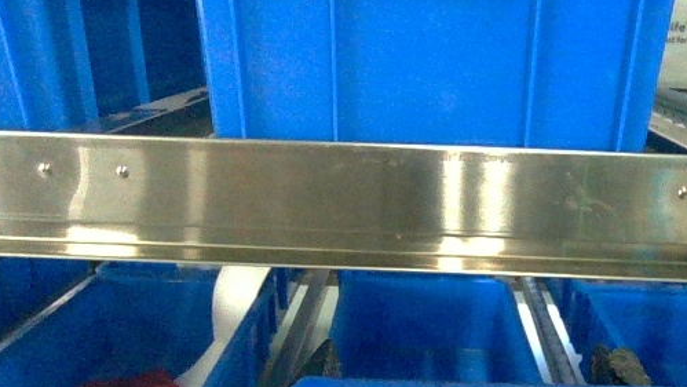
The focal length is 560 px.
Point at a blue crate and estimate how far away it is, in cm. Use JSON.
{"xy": [439, 26], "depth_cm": 36.2}
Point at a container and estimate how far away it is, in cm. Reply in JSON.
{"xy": [81, 14], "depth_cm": 42.1}
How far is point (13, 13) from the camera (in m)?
0.387
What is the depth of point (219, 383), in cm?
77.6
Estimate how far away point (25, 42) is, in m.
0.398
